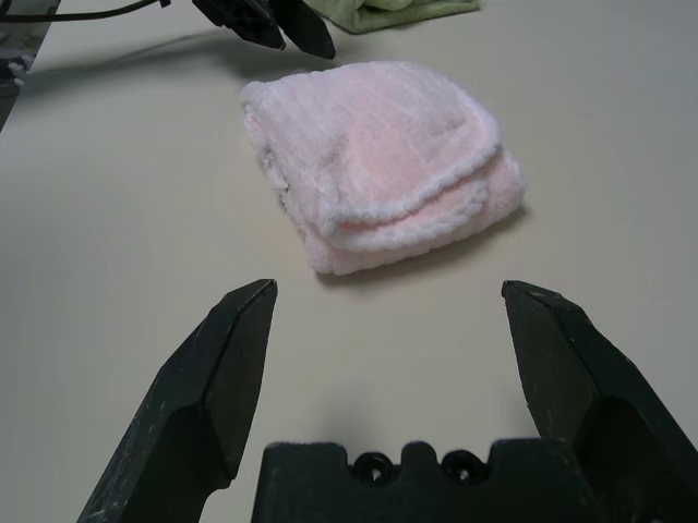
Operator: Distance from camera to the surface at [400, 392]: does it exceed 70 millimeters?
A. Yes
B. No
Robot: A
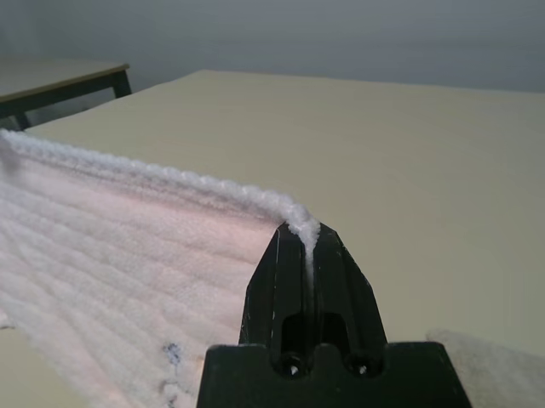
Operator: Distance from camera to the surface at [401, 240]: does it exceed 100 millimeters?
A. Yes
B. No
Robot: A
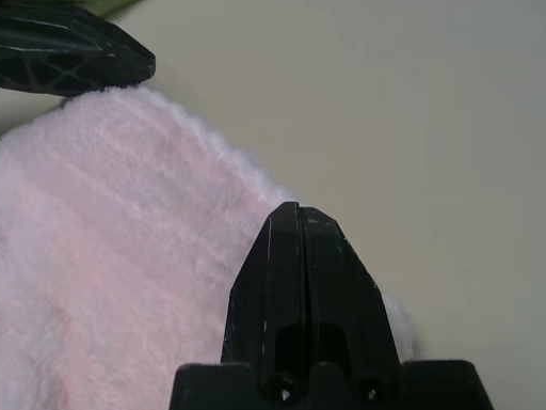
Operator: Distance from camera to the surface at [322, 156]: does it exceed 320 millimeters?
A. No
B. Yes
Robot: A
